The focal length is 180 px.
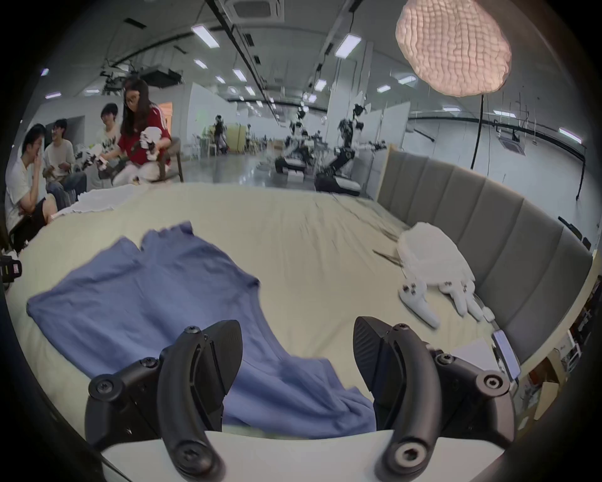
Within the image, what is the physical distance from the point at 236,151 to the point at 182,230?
7.06 meters

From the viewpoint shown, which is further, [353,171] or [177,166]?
[353,171]

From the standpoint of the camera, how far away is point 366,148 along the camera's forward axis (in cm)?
219.9

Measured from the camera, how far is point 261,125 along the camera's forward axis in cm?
587.1

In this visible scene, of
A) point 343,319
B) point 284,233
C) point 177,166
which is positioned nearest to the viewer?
point 343,319

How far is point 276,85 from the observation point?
5344 millimetres

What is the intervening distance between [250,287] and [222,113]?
774.4 centimetres

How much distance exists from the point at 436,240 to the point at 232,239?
23.65 inches

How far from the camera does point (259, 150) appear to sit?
6.29 m

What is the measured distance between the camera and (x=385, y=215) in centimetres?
82.2

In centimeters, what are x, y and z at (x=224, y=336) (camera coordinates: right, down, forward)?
(-4.2, 5.3, 8.4)

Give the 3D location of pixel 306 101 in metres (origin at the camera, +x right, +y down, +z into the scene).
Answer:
(0.221, -5.598, 5.686)

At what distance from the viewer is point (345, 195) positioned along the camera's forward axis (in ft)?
8.27

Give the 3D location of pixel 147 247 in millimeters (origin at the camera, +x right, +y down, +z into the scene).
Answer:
(-396, 15, 347)

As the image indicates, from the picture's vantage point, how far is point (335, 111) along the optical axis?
4.71 metres

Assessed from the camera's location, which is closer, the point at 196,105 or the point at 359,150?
the point at 359,150

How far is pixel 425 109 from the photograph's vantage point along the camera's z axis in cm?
498.1

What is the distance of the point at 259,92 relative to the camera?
533.2 centimetres

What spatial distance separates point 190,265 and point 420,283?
0.52m

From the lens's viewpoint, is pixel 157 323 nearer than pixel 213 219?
Yes

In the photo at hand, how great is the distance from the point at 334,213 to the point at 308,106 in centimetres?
729.3

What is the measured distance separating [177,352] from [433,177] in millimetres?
875

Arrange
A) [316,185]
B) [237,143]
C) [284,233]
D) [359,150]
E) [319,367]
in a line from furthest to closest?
[237,143], [316,185], [359,150], [284,233], [319,367]
